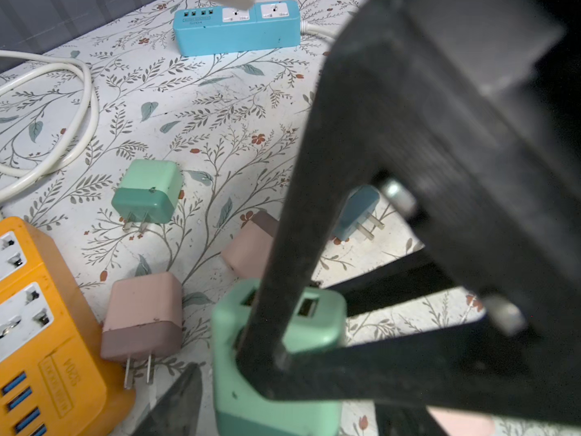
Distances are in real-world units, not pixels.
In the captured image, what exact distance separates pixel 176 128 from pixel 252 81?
108 mm

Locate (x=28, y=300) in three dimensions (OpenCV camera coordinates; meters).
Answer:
(-0.166, 0.049, 0.170)

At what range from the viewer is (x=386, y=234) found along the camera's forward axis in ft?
0.740

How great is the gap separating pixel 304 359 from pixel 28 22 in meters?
0.557

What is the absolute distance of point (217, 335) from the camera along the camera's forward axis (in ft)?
0.270

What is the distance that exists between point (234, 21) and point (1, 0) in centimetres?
30.2

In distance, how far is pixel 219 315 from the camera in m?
0.081

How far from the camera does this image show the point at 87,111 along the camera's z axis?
0.307 m

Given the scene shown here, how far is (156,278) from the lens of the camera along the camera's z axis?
181mm

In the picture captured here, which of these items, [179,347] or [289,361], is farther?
[179,347]

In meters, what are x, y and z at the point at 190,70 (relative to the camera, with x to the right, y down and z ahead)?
(-0.126, -0.174, 0.345)

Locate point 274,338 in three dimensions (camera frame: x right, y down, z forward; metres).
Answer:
(-0.004, 0.027, 0.066)

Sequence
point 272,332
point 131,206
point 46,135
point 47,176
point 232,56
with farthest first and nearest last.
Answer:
point 232,56
point 46,135
point 47,176
point 131,206
point 272,332

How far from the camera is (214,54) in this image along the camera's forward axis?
36.0cm

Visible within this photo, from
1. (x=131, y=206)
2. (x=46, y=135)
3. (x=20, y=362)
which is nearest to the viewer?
(x=20, y=362)

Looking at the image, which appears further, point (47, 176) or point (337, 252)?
point (47, 176)

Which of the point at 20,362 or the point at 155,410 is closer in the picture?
the point at 155,410

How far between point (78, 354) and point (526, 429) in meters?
0.261

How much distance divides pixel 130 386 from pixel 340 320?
0.153 meters

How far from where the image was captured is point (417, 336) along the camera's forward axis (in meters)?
0.062

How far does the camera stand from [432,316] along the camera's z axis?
19.3 cm

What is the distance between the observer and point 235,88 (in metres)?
0.325

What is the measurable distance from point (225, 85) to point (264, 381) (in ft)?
1.068
